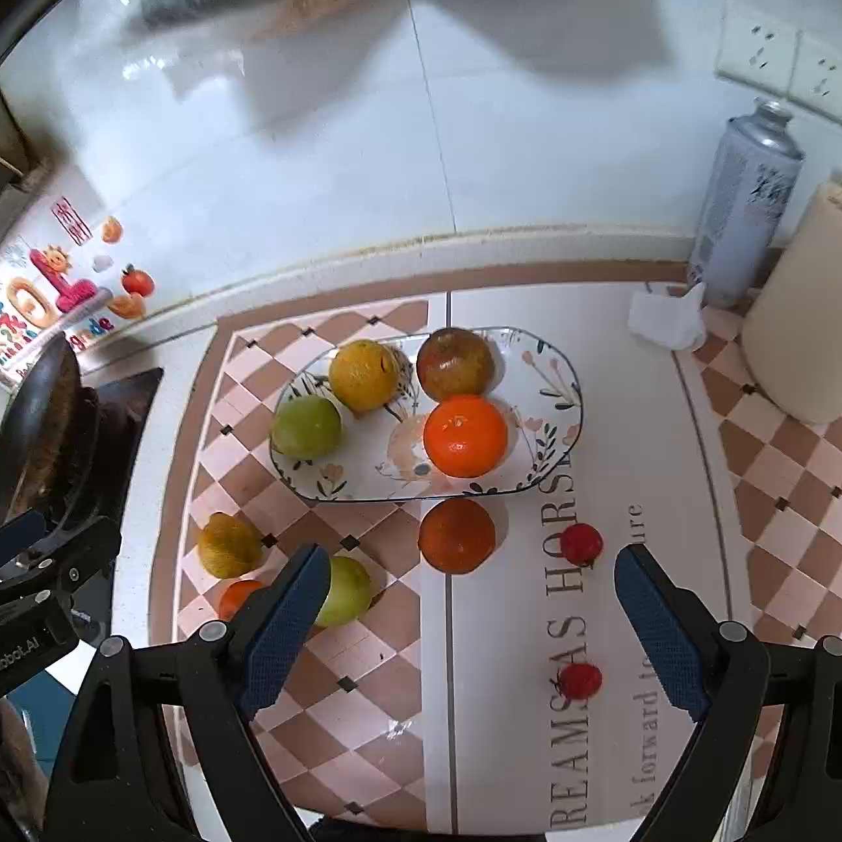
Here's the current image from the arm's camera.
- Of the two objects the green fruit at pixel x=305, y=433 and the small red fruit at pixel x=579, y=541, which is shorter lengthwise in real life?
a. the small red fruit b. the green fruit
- a. the small red fruit
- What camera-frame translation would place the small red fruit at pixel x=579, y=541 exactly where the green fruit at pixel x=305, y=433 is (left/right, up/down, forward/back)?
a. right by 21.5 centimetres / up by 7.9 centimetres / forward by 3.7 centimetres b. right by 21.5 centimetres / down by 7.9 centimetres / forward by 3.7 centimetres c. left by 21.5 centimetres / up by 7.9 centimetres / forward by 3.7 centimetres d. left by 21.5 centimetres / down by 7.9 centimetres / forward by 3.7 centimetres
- c. left by 21.5 centimetres / up by 7.9 centimetres / forward by 3.7 centimetres
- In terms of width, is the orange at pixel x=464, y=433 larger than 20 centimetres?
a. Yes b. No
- b. No
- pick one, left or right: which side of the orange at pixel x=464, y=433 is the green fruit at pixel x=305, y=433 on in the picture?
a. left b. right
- a. left
